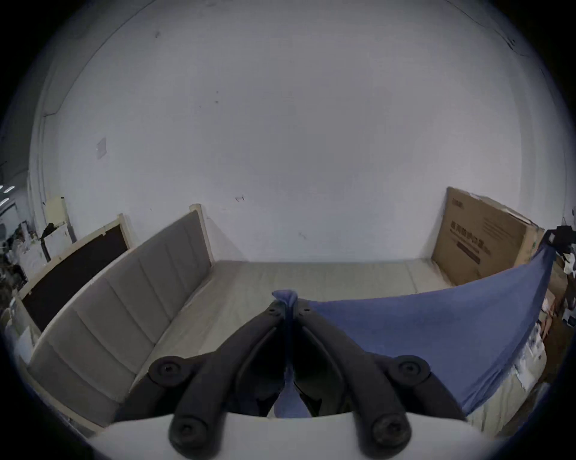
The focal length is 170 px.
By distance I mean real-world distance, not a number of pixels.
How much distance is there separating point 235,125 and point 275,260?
31.39 inches

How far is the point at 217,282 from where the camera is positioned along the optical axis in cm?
84.2

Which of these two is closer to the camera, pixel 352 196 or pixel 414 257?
pixel 352 196

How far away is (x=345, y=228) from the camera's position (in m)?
0.903

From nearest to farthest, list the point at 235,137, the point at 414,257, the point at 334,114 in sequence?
the point at 334,114 → the point at 235,137 → the point at 414,257

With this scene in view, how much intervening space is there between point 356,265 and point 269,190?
0.642 meters

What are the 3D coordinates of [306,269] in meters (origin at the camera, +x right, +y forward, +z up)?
(0.102, 0.925, -0.217)

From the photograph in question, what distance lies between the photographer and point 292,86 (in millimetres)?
623

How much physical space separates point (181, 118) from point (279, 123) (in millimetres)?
584

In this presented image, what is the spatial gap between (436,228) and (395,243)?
0.333m

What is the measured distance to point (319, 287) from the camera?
793 millimetres

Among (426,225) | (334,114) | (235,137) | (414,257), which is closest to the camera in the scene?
(334,114)

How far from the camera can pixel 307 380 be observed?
0.073 meters

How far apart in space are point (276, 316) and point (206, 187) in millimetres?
955

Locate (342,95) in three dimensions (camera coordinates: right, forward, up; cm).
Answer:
(25.6, 62.0, 64.5)

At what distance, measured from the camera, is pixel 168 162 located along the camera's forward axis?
824 millimetres

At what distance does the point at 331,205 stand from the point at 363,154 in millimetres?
310

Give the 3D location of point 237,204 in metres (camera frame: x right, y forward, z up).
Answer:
(-0.277, 0.902, 0.147)

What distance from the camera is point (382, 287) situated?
74.3cm

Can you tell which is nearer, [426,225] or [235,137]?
[235,137]

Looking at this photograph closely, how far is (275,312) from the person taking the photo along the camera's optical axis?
9.2 centimetres

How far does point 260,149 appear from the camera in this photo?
0.775m
